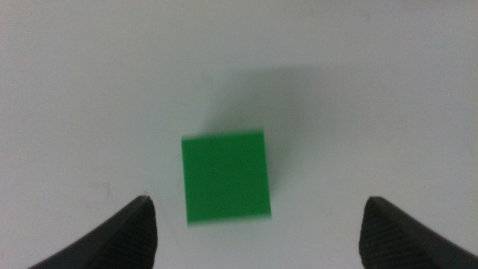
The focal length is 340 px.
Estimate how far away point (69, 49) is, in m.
0.243
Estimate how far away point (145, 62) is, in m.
0.242
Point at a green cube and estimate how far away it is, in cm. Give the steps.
Position in the image: (225, 178)
Edges: (221, 132), (229, 220)
Size in the image = √((229 - 221)² + (220 - 132)²) = 88 px
Actual size ≈ 4.9 cm
Distance from the camera = focal length · actual size / size in the image = 340 · 4.9 / 88 = 18.9 cm
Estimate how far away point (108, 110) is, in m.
0.239
